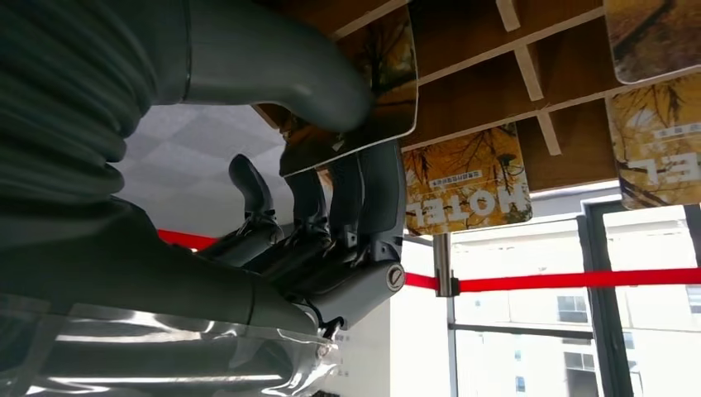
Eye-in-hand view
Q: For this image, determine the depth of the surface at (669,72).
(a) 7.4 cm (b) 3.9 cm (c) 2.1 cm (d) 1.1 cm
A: a
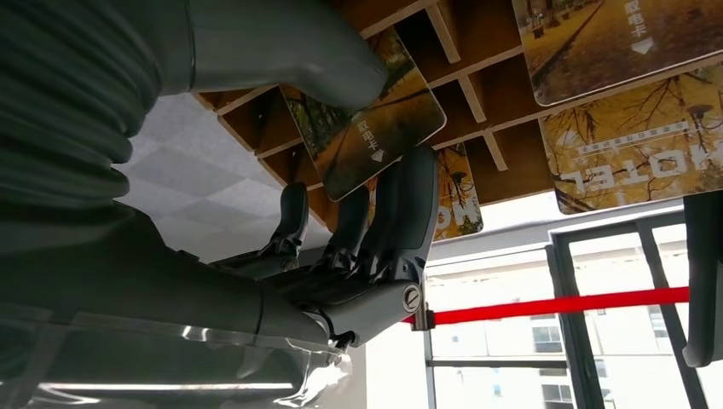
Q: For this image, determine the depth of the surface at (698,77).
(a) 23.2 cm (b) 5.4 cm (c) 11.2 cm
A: c
